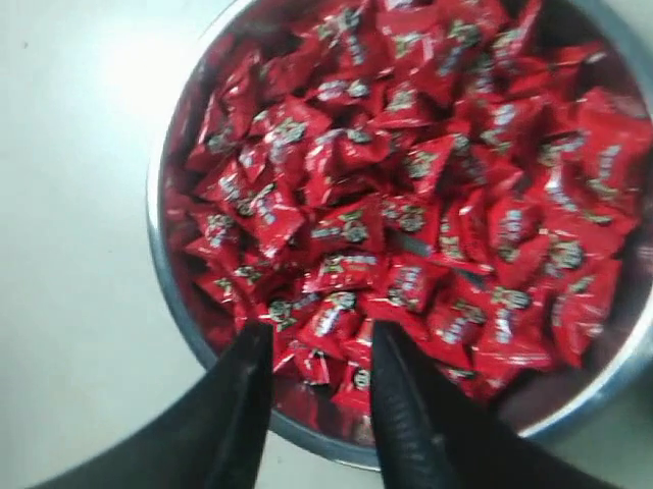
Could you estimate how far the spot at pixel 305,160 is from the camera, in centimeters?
23.0 centimeters
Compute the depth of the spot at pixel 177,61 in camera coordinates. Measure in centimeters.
29.6 centimeters
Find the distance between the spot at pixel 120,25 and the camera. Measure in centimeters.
31.3 centimeters
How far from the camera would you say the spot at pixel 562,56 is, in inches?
8.4 inches
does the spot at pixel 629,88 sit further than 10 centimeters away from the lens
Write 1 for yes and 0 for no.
1
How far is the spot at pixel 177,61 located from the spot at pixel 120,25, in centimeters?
5.0 centimeters
